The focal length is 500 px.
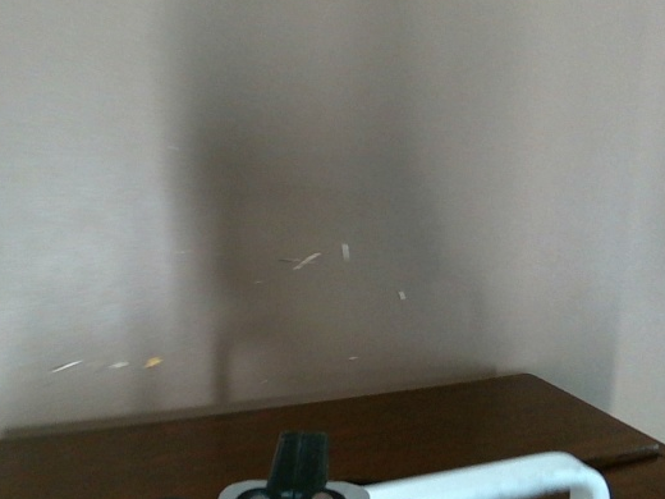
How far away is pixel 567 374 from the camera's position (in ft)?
1.170

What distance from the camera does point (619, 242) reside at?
1.167 feet

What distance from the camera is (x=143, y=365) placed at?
27.2 centimetres

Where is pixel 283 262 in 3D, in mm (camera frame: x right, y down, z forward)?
(-29, 8, 288)

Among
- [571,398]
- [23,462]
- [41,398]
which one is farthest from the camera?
[571,398]

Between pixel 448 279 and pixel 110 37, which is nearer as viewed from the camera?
pixel 110 37

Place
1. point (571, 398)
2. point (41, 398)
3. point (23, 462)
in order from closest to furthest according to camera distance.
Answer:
point (23, 462), point (41, 398), point (571, 398)

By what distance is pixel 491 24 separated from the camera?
30.8 cm

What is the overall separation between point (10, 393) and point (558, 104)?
0.367 metres

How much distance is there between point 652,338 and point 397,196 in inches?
9.54

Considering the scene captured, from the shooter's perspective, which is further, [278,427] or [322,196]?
[322,196]

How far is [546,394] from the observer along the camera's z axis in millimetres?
310

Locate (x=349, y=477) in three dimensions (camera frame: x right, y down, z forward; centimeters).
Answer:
(0.8, 10.5, 22.1)

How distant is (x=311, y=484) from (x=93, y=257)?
188 mm

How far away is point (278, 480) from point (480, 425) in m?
0.177

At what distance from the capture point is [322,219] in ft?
0.957

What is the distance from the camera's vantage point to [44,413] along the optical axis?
0.260 meters

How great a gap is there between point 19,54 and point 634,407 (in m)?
0.466

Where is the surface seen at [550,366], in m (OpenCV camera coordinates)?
(0.157, 0.084, 0.352)

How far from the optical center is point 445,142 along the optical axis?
30.8 cm

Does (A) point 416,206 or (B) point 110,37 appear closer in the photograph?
(B) point 110,37

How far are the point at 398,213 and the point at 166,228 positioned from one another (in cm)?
13.5

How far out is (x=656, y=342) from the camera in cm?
37.8
